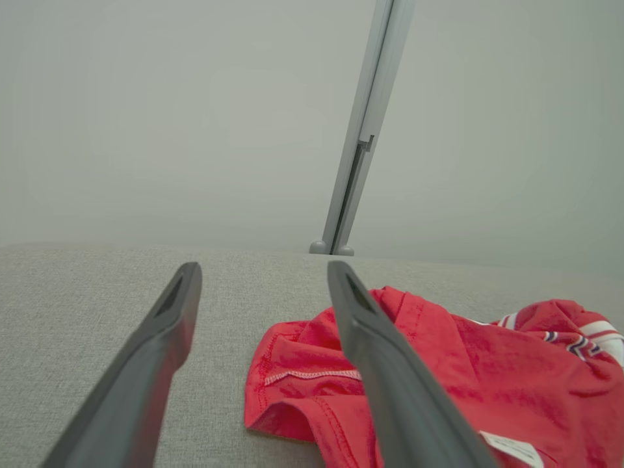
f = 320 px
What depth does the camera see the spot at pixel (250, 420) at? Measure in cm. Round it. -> I'd say 21 centimeters.
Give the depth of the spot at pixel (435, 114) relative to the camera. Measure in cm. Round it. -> About 71 centimeters.
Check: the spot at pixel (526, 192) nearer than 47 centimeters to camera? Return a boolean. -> False
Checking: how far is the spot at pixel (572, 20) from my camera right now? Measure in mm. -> Close to 672 millimeters.
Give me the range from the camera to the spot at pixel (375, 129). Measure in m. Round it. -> About 0.70 meters from the camera.
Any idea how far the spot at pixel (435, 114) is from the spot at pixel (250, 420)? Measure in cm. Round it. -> The distance is about 70 centimeters.
